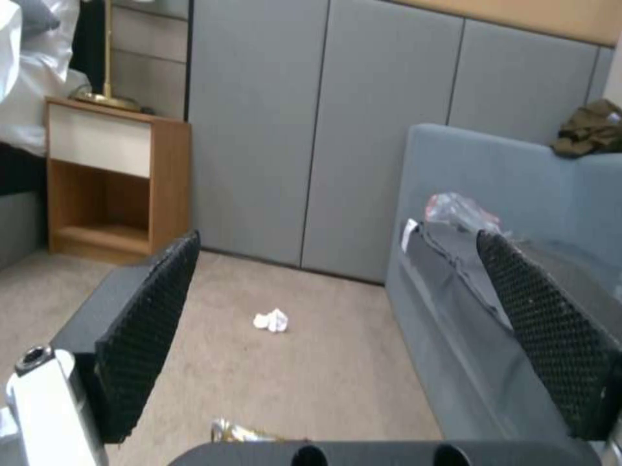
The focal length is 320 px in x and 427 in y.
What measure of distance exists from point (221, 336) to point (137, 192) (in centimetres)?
81.1

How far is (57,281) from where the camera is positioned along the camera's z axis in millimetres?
1040

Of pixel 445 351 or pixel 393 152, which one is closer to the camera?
pixel 445 351

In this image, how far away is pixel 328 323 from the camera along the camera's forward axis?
108.4 cm

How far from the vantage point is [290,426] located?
664mm

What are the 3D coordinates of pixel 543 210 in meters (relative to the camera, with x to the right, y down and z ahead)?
(0.873, -0.063, 1.193)

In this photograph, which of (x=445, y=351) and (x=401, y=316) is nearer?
(x=445, y=351)

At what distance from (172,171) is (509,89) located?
1394mm

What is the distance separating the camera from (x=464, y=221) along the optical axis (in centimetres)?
101.9

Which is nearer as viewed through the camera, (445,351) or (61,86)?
(445,351)

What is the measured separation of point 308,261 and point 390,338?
53.0 cm

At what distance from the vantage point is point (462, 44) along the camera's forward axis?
4.184 feet

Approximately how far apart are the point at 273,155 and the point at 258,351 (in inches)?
28.70

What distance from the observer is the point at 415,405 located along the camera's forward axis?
798 mm

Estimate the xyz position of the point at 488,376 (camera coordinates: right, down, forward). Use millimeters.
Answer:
(284, 176, 510)

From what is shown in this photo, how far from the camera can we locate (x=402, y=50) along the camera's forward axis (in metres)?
1.29

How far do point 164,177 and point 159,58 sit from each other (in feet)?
1.37

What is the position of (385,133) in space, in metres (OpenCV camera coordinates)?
(0.308, -0.316, 1.354)

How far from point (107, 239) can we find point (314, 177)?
2.827 ft

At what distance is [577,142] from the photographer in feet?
3.88

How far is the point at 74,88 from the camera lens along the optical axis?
46.04 inches
